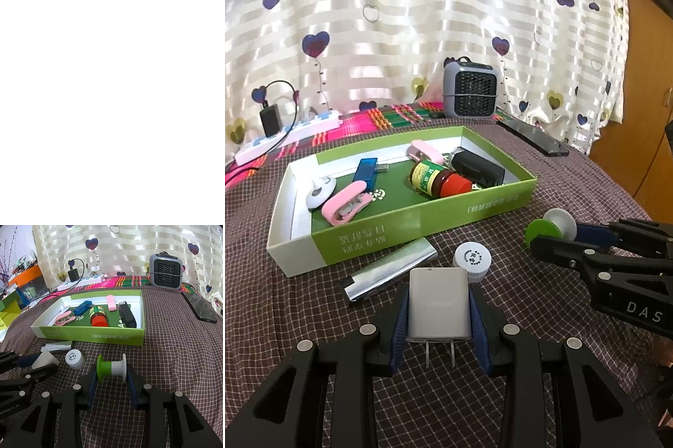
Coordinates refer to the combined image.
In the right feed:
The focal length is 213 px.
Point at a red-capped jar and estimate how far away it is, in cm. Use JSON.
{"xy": [437, 179], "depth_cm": 18.4}
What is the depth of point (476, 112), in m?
0.375
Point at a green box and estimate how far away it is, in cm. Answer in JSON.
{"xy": [423, 221], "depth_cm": 15.9}
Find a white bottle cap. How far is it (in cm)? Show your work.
Position in the image: (472, 258)
Edge pixels: (459, 245), (486, 274)
Span in the image = √((486 - 459)² + (274 - 245)²) = 40 px
Actual span ≈ 2.8 cm
Distance = focal length × actual span / span in the image = 213 × 2.8 / 40 = 14.9 cm
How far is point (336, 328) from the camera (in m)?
0.120
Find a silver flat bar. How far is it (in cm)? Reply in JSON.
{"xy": [389, 273], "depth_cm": 14.2}
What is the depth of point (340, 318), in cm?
12.5
